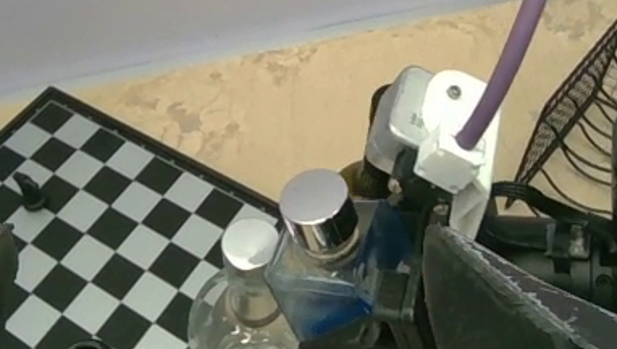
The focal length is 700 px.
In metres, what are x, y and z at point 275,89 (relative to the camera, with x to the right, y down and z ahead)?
(-0.038, -0.096, 0.778)

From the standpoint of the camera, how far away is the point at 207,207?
2.161 ft

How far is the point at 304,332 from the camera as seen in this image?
0.369 meters

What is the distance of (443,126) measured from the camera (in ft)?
0.867

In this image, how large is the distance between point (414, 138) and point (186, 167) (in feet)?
1.468

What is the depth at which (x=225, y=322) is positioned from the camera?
1.432 feet

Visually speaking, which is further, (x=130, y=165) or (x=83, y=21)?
(x=83, y=21)

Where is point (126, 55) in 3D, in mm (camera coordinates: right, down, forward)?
(-211, -137, 784)

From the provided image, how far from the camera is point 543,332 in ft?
0.305

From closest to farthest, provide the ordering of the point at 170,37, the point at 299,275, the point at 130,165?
the point at 299,275, the point at 130,165, the point at 170,37

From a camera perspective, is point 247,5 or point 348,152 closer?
point 348,152

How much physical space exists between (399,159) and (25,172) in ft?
1.673

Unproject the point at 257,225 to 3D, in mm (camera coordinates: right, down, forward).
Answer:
(-29, 28, 389)

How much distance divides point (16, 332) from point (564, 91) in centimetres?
51.5

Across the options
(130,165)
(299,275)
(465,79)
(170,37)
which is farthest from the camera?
(170,37)

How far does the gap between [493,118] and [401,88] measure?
40 millimetres

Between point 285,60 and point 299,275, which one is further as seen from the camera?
point 285,60

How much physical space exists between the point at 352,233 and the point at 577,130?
51.0 centimetres

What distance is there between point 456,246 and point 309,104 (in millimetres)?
645

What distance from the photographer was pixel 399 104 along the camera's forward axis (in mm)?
276

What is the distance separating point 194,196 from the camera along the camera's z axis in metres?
0.665

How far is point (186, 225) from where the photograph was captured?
2.119ft

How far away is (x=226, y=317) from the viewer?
17.12 inches
